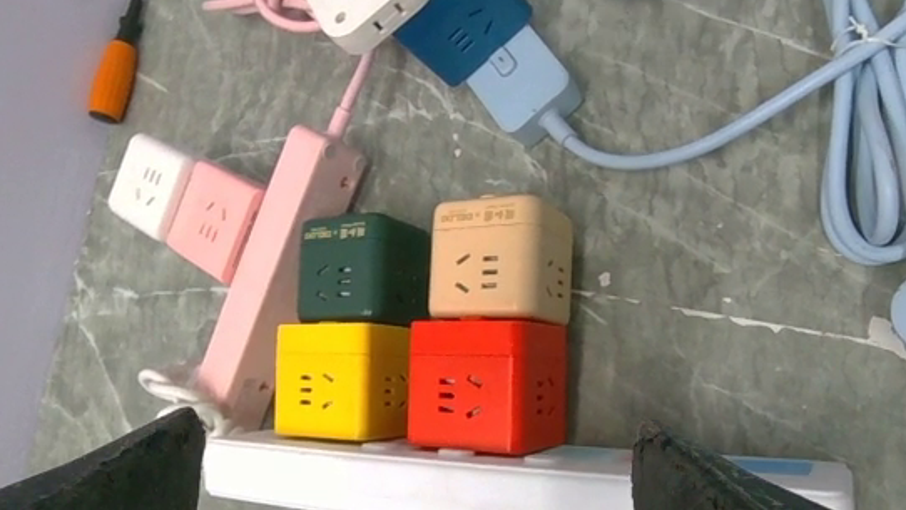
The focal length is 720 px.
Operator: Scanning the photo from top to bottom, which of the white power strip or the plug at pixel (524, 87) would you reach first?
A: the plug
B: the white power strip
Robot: A
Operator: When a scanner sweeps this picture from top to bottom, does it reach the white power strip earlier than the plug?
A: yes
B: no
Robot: B
